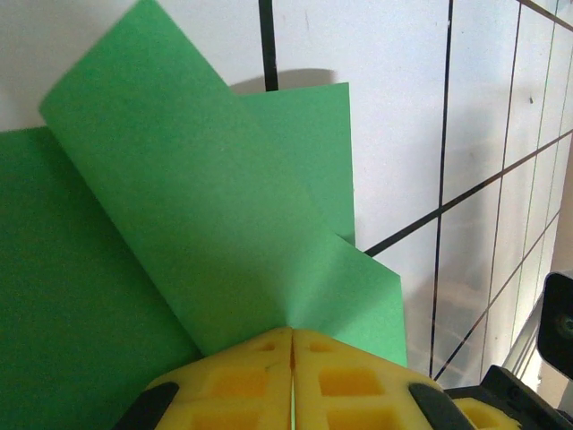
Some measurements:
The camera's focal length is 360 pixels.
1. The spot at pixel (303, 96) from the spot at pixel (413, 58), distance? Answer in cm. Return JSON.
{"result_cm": 6.3}
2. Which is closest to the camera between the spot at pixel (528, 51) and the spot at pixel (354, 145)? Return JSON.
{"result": "spot at pixel (354, 145)"}
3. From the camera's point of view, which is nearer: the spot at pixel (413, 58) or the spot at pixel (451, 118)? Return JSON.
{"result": "spot at pixel (413, 58)"}
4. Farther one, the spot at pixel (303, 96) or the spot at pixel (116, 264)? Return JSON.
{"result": "spot at pixel (303, 96)"}
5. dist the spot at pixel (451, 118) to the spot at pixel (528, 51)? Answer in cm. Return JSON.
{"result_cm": 13.0}
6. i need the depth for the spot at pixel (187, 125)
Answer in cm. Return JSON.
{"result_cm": 6.2}
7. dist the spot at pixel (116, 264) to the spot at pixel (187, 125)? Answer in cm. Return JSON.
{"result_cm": 2.7}
